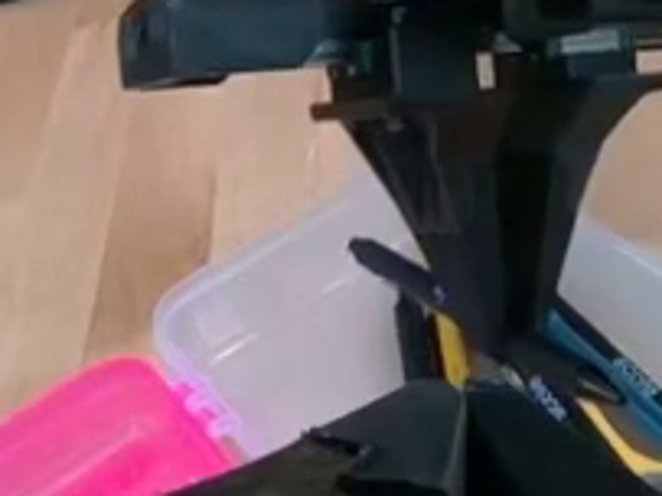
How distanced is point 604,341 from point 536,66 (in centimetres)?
10.2

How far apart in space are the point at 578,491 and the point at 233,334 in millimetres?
297

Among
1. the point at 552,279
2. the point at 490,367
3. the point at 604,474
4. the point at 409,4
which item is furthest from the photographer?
the point at 490,367

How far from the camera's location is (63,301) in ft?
1.423

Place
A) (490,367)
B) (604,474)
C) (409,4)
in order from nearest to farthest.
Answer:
(604,474) → (409,4) → (490,367)

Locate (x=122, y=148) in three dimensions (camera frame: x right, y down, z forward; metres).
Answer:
(-0.099, -0.047, 0.506)

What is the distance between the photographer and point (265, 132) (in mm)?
487

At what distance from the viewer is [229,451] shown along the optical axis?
1.024 feet

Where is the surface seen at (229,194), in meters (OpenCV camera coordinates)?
(-0.043, -0.023, 0.459)

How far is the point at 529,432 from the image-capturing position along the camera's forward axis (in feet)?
0.298

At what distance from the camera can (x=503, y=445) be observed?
0.089 metres

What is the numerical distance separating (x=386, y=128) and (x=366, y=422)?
198 millimetres

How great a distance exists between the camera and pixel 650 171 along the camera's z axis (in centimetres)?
40.5

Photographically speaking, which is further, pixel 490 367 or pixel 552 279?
pixel 490 367

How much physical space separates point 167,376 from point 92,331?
0.086m

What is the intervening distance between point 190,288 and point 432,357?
0.277 feet

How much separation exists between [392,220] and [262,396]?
0.269 ft

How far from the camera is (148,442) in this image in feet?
1.158

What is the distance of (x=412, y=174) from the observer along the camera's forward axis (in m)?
0.283

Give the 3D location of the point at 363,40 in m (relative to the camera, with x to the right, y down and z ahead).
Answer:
(0.008, -0.050, 0.257)

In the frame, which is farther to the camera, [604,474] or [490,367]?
[490,367]

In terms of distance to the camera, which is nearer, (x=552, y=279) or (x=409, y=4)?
(x=409, y=4)

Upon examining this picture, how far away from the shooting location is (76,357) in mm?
407
